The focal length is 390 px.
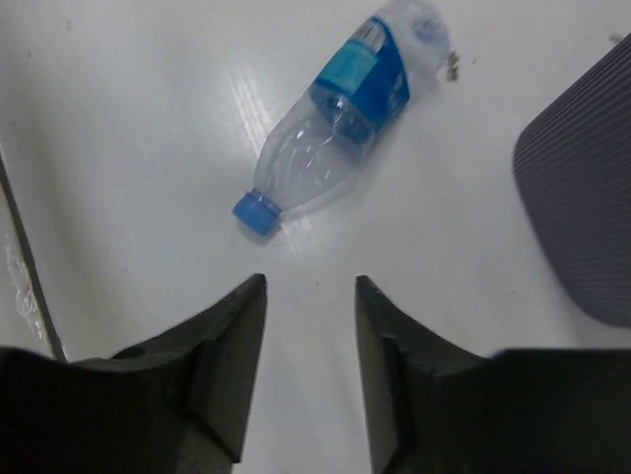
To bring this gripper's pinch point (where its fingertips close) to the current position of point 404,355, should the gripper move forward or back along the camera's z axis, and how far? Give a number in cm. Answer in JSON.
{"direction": "back", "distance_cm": 7.6}

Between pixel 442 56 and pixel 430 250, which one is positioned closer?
pixel 430 250

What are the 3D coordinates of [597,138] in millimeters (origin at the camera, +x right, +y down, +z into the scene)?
(168, -59, 235)

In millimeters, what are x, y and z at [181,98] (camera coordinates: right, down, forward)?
(-120, -115, 325)

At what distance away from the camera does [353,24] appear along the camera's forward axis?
34.8 cm

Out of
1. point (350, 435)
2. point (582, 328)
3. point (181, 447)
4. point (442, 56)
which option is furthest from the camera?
point (442, 56)

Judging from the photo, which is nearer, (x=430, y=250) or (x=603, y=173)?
(x=603, y=173)

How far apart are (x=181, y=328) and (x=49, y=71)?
1.118 ft

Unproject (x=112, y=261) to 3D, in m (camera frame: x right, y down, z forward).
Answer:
(-0.164, 0.021, 0.299)

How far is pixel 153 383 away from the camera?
0.05m

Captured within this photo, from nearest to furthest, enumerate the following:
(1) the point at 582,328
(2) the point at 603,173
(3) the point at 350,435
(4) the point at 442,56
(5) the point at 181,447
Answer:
(5) the point at 181,447 < (2) the point at 603,173 < (3) the point at 350,435 < (1) the point at 582,328 < (4) the point at 442,56

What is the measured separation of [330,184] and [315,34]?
0.467 ft

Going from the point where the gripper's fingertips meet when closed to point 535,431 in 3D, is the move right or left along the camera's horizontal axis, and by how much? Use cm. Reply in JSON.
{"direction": "right", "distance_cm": 2.2}

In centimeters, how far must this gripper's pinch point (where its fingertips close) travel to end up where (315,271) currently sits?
16.0

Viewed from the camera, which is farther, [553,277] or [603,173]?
[553,277]

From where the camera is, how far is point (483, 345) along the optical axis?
308mm

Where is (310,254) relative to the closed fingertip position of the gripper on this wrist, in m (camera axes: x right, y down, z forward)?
(-0.006, -0.003, 0.161)

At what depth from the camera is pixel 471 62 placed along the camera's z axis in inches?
13.80

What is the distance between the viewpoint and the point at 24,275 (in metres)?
0.29

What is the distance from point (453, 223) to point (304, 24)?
0.22 meters

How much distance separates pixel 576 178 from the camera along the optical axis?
26.0 cm

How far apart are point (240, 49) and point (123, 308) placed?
236 millimetres

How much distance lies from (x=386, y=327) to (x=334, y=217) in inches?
8.96

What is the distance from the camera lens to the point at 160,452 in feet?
0.20

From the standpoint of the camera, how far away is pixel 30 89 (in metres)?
0.32

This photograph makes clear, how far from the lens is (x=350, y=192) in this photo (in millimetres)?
321
